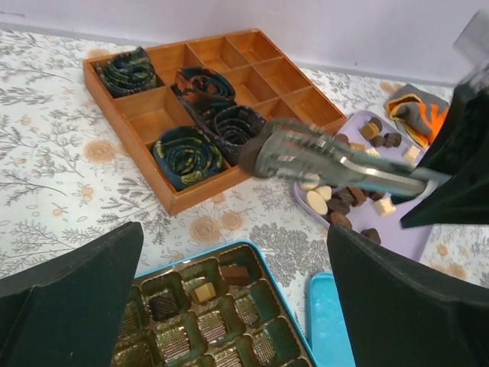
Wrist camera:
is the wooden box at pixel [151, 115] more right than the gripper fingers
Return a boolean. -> false
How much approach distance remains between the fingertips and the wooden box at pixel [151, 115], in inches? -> roughly 12.8 inches
